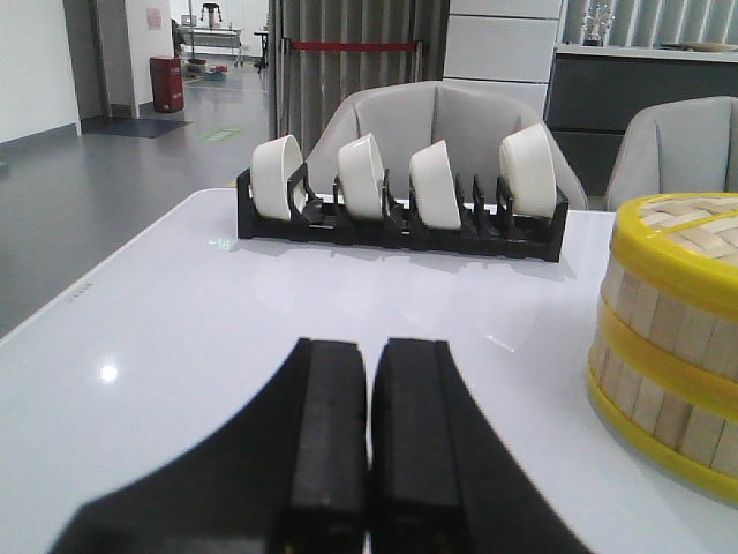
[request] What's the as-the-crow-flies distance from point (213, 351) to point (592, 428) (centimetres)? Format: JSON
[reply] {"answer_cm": 30.0}
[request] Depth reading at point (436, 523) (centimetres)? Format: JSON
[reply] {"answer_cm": 7.2}
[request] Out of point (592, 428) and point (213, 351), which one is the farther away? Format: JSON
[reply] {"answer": "point (213, 351)"}
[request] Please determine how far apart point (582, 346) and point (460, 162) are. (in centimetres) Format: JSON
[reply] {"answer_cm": 57.2}
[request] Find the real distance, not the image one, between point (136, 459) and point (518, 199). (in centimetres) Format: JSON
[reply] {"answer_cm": 51.1}
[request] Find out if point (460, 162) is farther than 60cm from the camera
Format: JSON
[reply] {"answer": true}
